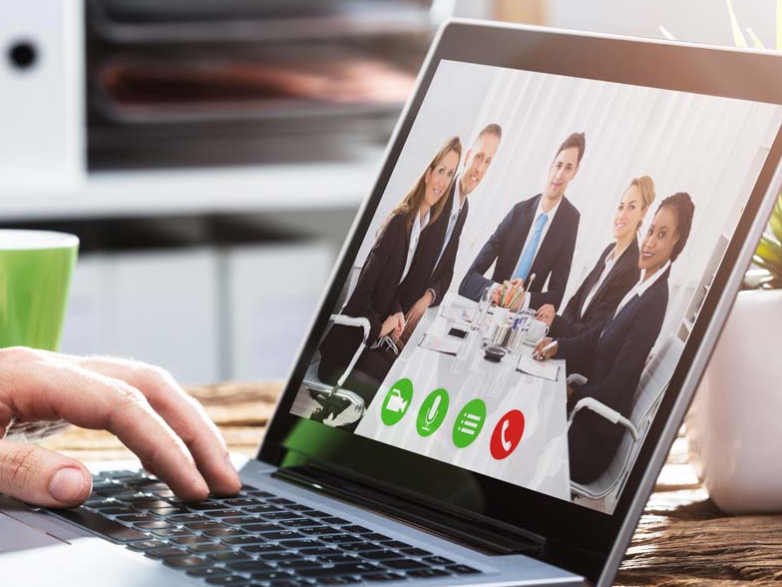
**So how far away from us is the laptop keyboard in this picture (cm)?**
approx. 84.9 centimetres

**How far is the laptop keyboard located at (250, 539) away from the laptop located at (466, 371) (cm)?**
approx. 13.1 centimetres

